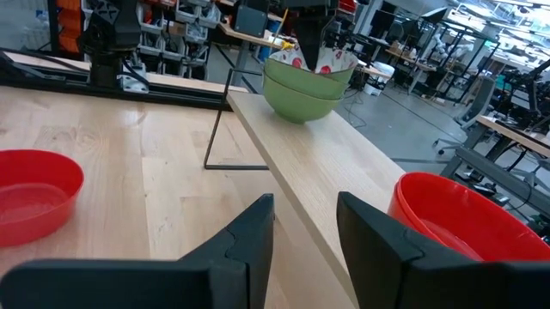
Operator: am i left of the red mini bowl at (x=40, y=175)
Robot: No.
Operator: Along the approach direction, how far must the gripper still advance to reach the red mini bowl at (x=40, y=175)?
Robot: 8.3 inches.
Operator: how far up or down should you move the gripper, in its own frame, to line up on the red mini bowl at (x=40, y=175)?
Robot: Down: 3.4 inches.
